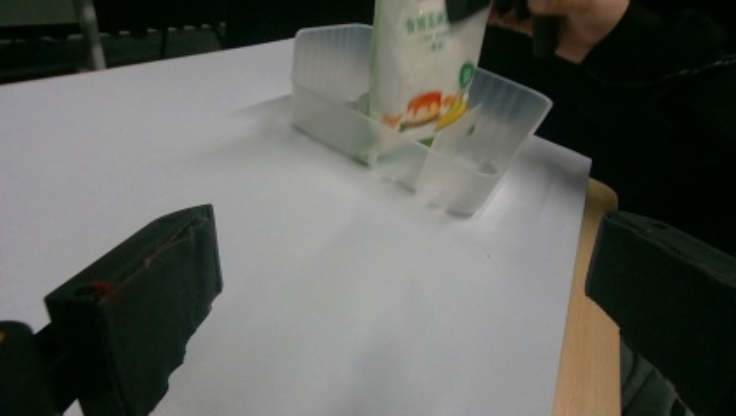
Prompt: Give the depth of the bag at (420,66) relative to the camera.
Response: 31.7 cm

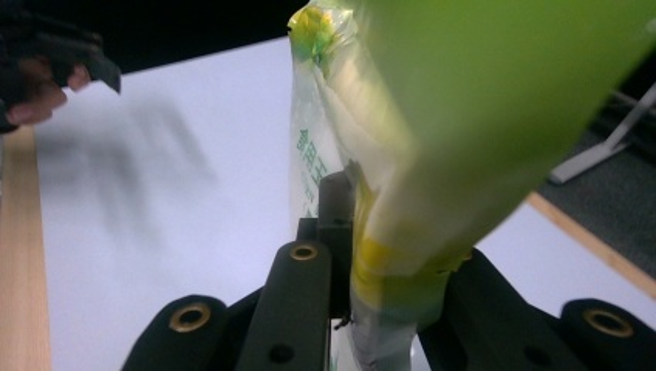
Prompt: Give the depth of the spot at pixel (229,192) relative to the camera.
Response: 41.0 cm

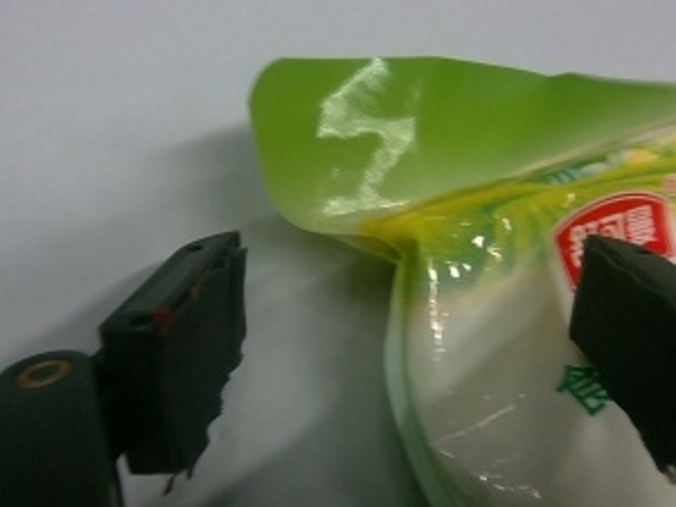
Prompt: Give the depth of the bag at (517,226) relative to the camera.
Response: 9.7 cm

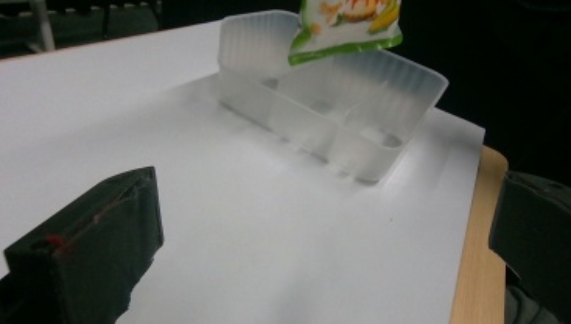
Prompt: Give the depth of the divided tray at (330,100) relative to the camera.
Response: 45.0 cm

